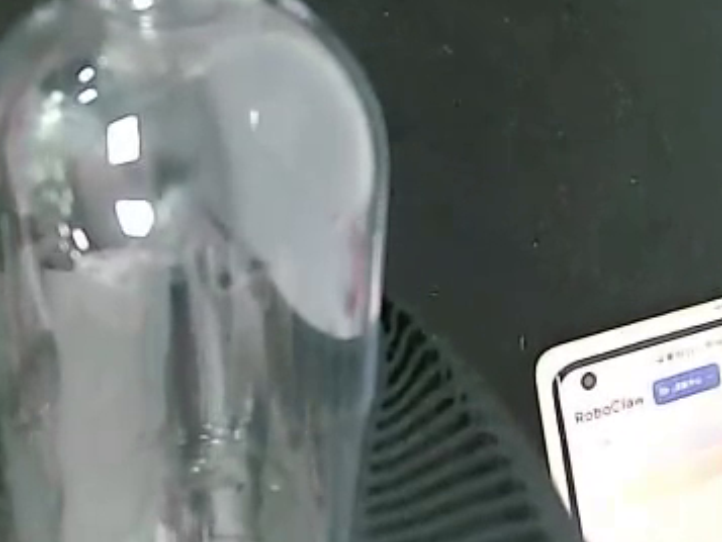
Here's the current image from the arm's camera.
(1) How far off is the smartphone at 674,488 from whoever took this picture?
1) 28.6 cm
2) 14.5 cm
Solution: 1)
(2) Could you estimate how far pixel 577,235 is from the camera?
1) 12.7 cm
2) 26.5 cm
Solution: 2)
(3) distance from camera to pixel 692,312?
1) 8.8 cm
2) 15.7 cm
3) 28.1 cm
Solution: 3)
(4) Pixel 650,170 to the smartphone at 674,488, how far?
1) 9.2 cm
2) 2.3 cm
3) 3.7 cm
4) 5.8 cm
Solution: 1)
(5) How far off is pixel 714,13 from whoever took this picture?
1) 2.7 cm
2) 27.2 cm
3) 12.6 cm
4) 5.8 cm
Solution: 2)
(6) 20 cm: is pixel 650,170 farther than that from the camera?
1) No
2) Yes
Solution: 2)
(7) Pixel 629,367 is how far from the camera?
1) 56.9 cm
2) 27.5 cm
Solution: 2)
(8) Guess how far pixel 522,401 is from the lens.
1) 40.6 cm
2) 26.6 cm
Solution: 2)
